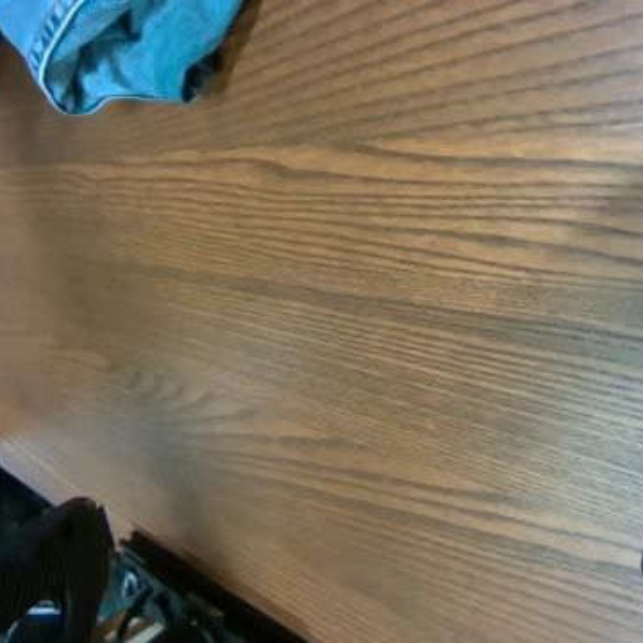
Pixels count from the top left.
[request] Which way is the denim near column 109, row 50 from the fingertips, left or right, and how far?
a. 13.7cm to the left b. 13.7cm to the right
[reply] a
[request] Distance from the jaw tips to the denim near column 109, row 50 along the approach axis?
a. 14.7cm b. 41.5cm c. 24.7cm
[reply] c
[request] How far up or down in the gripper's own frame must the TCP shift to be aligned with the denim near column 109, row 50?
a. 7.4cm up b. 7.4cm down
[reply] a
